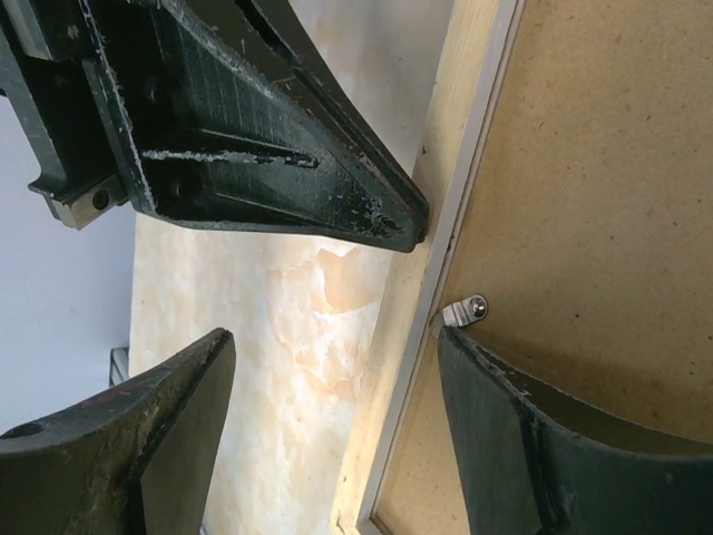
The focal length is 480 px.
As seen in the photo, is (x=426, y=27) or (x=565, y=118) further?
(x=426, y=27)

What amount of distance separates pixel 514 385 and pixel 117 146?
12.1 centimetres

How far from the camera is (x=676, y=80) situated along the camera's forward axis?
10.2 centimetres

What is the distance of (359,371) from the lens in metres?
0.204

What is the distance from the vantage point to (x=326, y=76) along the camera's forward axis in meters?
0.130

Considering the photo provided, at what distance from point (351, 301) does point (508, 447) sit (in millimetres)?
122

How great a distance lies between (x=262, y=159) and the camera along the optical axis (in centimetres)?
13.1

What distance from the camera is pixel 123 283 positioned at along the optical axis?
1.756 feet

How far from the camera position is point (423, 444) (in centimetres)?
16.0

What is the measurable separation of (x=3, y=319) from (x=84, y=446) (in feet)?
1.716

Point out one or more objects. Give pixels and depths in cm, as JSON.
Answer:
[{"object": "worktop", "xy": [267, 334], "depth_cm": 26.7}]

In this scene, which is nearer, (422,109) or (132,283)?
(422,109)

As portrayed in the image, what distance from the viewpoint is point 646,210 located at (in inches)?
4.18

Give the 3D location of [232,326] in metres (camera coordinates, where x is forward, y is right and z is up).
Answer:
(0.304, -0.079, -0.037)

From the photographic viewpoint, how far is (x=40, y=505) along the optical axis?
0.054 meters

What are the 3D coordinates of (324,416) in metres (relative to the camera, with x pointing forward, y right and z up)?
(0.226, -0.015, -0.070)

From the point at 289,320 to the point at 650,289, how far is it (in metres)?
0.174

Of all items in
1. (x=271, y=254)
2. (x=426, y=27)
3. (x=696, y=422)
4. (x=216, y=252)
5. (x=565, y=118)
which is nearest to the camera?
(x=696, y=422)
